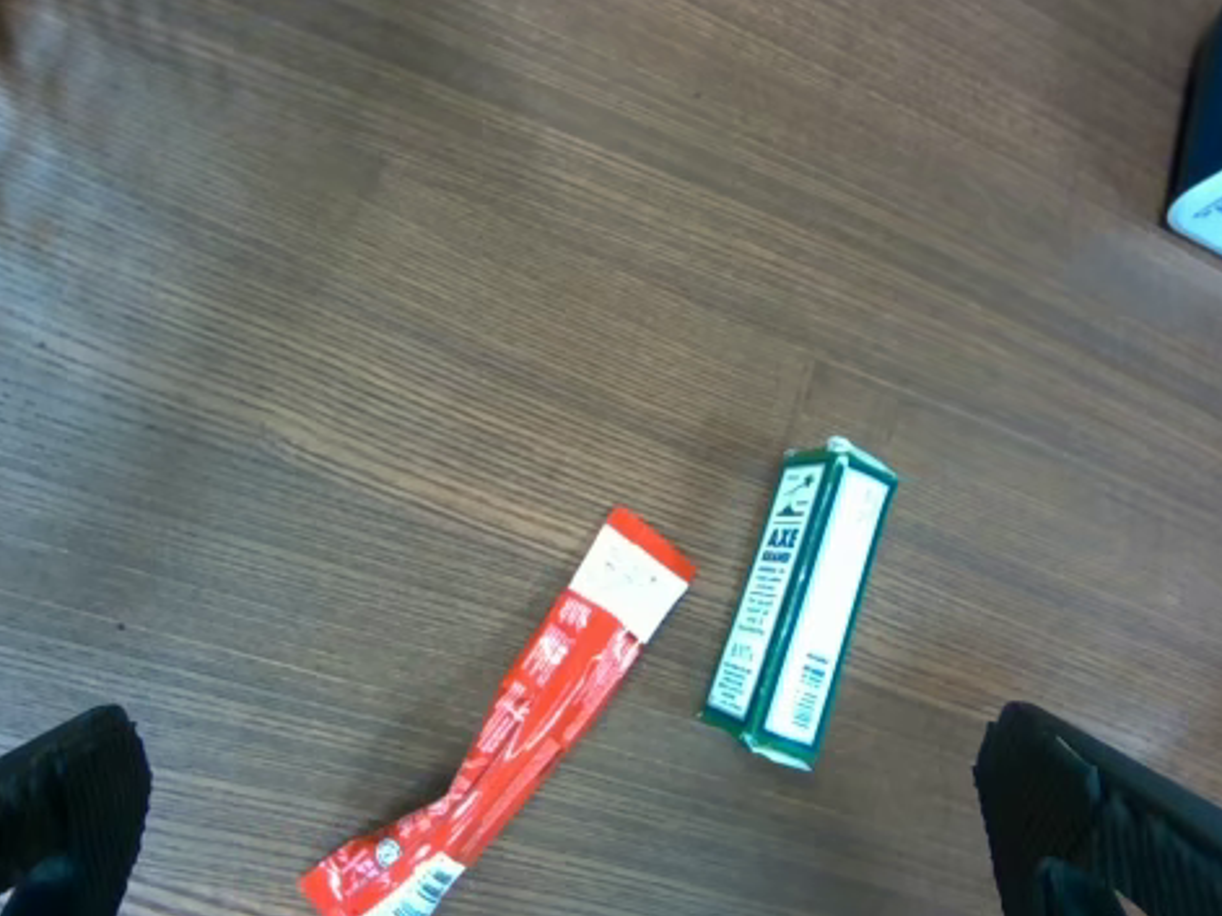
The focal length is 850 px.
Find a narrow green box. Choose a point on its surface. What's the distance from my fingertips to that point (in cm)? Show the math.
Where the fingertips would meet: pixel (559, 752), depth ≈ 9.5 cm
Narrow green box: pixel (769, 699), depth ≈ 25.2 cm
Forward = object depth − fingertip depth = 25.2 − 9.5 = 15.7 cm
Right of the fingertips ≈ 6.1 cm
Down from the fingertips ≈ 4.0 cm
Straight-line distance = √(forward² + right² + down²) = √(15.7² + 6.1² + 4.0²) = 17.3 cm
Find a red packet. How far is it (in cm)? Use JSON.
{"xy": [390, 875], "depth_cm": 23.8}
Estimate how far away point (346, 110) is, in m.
0.269
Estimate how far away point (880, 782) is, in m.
0.293
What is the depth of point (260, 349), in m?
0.254
